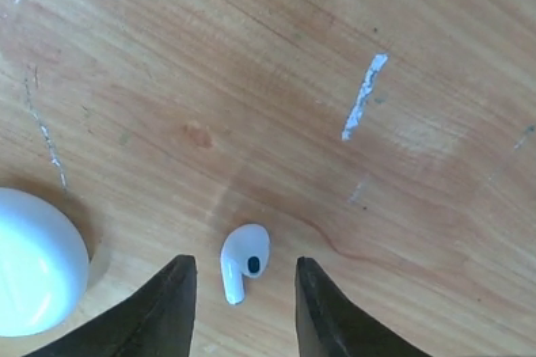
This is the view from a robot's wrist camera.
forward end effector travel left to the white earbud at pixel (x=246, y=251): 0.5 in
